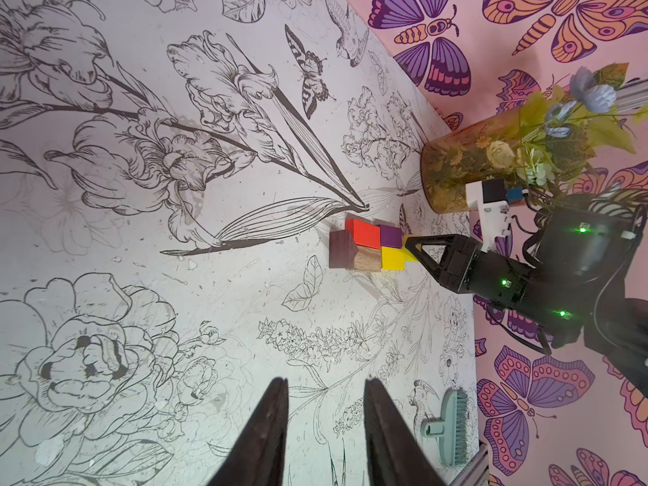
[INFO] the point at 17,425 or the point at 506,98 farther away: point at 506,98
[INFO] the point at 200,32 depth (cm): 23.8
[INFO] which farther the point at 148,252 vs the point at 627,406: point at 627,406
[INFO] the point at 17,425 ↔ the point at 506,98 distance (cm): 86.0
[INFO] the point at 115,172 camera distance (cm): 18.9
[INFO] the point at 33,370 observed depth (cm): 15.7
